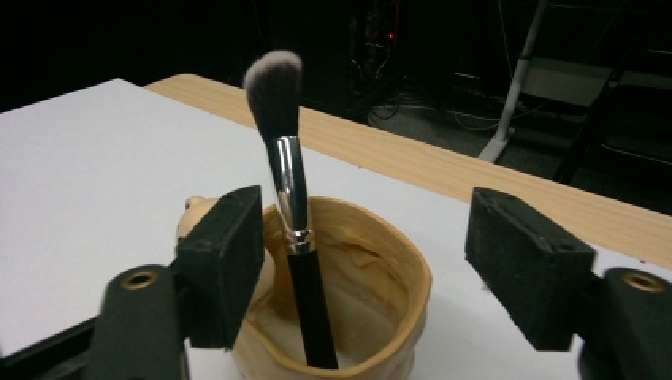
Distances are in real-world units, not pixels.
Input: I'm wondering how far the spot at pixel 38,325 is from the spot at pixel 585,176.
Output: About 164.3 cm apart.
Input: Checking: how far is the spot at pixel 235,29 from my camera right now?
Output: Roughly 136.0 cm from the viewpoint.
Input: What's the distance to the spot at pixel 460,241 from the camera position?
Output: 22.9 cm or so.
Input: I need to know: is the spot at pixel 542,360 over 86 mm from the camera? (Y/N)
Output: Y
